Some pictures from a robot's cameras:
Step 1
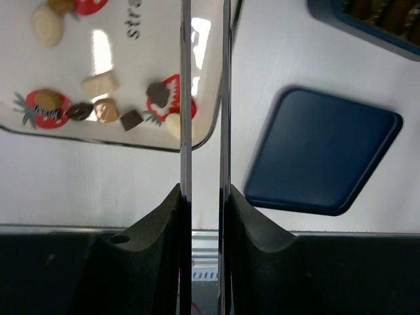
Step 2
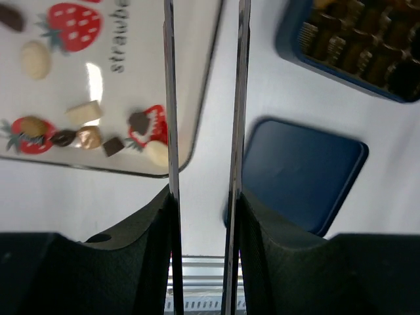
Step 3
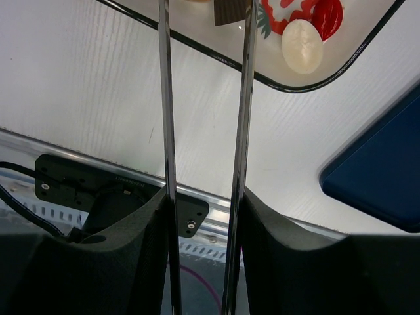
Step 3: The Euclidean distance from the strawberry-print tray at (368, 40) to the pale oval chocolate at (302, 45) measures 5 cm.
